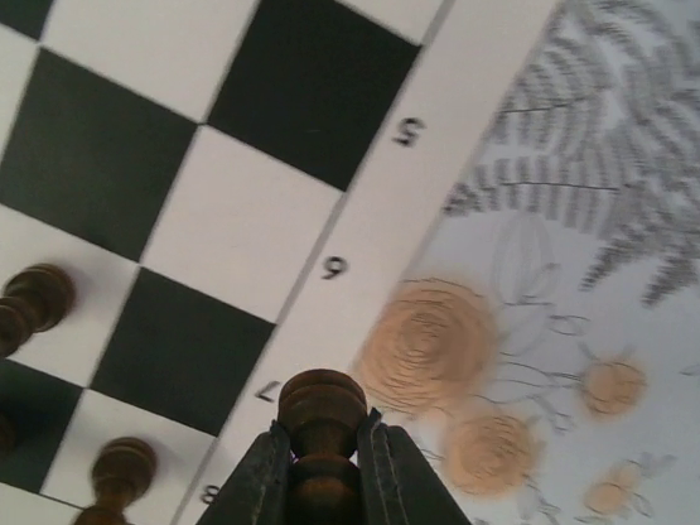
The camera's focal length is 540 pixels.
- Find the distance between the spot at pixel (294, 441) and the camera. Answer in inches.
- 3.5in
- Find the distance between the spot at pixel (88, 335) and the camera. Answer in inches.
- 5.2in
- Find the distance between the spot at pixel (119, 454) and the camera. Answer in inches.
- 5.4in
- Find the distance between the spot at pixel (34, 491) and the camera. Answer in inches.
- 5.6in
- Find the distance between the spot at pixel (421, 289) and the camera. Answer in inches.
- 5.5in
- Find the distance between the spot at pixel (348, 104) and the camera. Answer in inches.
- 4.9in
